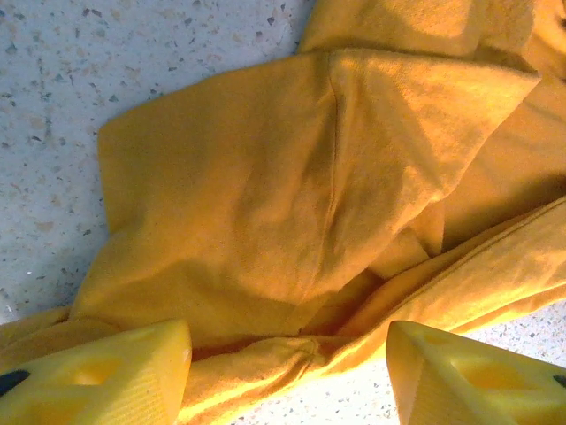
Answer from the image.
Q1. Quick one: depth of the point at <252, 45>? (in cm) Roughly is fine.
A1. 13

Q2. The golden-yellow t-shirt at pixel <265, 195> is how far from the camera? (in cm) Roughly is fine. If it isn't there, say 'n/a'.
A2. 14

Q3. hey which is further back, the point at <539, 337> or the point at <262, 84>
A3. point at <539, 337>

